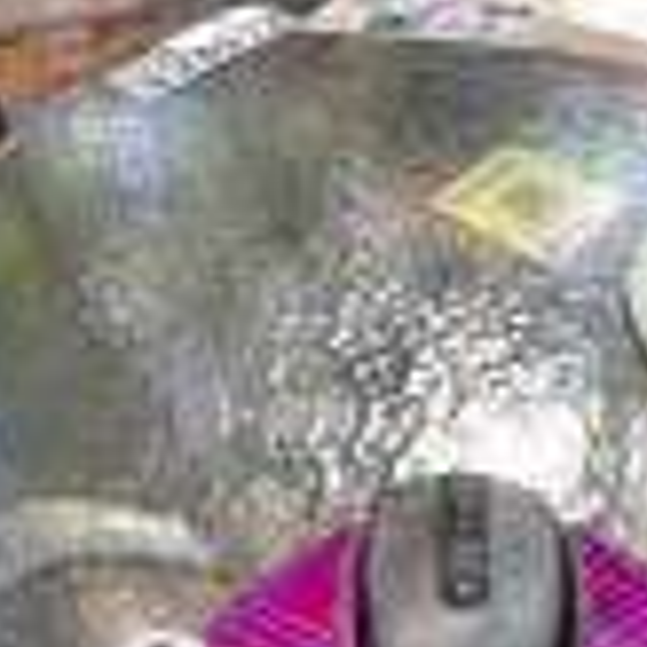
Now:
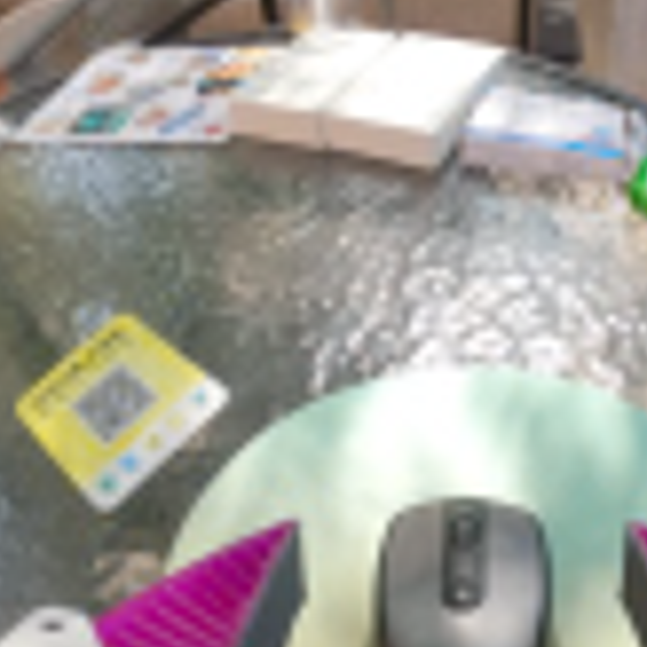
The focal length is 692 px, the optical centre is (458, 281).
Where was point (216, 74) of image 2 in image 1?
[491, 3]
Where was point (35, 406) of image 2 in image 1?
[454, 201]
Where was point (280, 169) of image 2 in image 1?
[588, 71]
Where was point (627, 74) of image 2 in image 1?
out of view
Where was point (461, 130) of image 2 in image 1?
out of view
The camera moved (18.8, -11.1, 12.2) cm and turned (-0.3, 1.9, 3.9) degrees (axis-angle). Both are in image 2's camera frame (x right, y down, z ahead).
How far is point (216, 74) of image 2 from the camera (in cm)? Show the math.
Match in image 1: (491, 3)
Lens distortion: too large to triangulate
Depth by eye ≈ 51.8 cm
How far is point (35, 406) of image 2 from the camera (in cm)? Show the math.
Match in image 1: (454, 201)
Lens distortion: too large to triangulate
Depth by eye ≈ 28.9 cm
